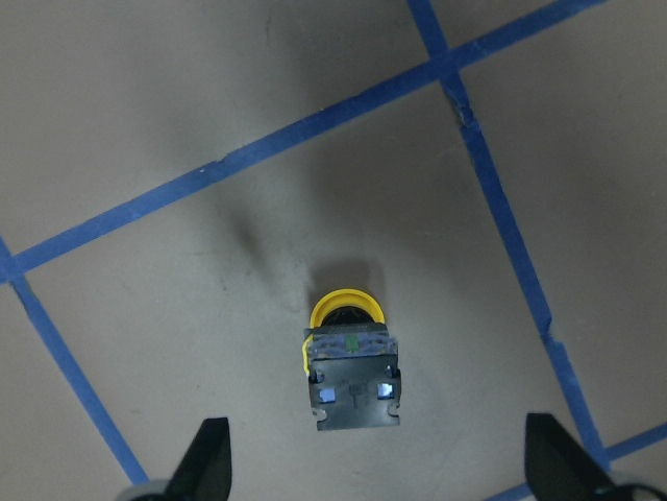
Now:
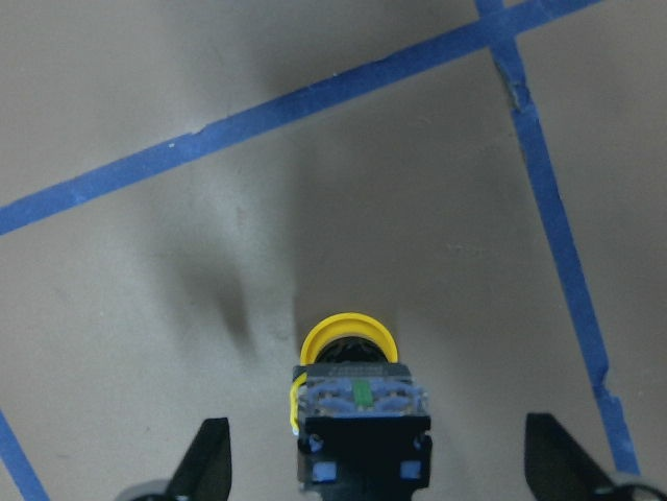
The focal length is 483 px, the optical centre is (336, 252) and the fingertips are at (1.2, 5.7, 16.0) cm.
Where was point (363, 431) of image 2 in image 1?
[351, 366]
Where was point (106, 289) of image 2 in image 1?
[160, 282]
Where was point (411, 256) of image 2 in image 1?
[390, 241]
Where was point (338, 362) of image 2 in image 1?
[336, 324]
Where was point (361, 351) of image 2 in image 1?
[352, 316]
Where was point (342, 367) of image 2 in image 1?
[338, 327]
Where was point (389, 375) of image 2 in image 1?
[371, 330]
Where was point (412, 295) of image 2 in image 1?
[393, 271]
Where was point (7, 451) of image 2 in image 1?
[93, 409]
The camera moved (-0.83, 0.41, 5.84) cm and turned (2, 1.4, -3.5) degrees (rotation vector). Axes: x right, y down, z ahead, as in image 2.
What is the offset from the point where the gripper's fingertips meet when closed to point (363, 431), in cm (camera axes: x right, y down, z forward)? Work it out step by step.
Same point in image 1: (351, 366)
Lens distortion: small
With the camera's turn undone = (351, 366) rotated by (-2, -1.4, 3.5) degrees = (332, 384)
Shift in y = 384 - 431 = -47 px
Pixels from centre = 384 - 252 = 132 px
Depth = (focal length * move down - pixels from centre * move ahead) / shift = (483 * 0.41 - 132 * 5.84) / (-47) = (198.03 - 770.88) / (-47) = -572.85 / (-47) = 12.2 cm
Right of the camera = (x - centre x) * depth / focal length = (363 - 336) * 12.2 / 483 = 0.7 cm
Down from the camera = (y - centre y) * depth / focal length = (431 - 252) * 12.2 / 483 = 4.5 cm
Offset = (right, down, depth) - fingertips = (0.7, 4.5, 12.2) - (1.2, 5.7, 16.0) = (-0.5, -1.2, -3.8) cm
Between the fingers? maybe
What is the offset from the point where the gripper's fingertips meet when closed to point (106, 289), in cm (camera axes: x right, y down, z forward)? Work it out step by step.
Same point in image 1: (160, 282)
Lens distortion: small
With the camera's turn undone = (160, 282) rotated by (-2, -1.4, 3.5) degrees = (144, 288)
Shift in x = 144 - 106 = 38 px
Pixels from centre = 144 - 336 = -192 px
Depth = (focal length * move right - pixels from centre * move ahead) / shift = (483 * (-0.83) - (-192) * 5.84) / 38 = (-400.89 - (-1121.28)) / 38 = 720.39 / 38 = 19.0 cm
Right of the camera = (x - centre x) * depth / focal length = (106 - 336) * 19.0 / 483 = -9.0 cm
Down from the camera = (y - centre y) * depth / focal length = (289 - 252) * 19.0 / 483 = 1.5 cm
Offset = (right, down, depth) - fingertips = (-9.0, 1.5, 19.0) - (1.2, 5.7, 16.0) = (-10.2, -4.2, 3.0) cm
Between the fingers? no
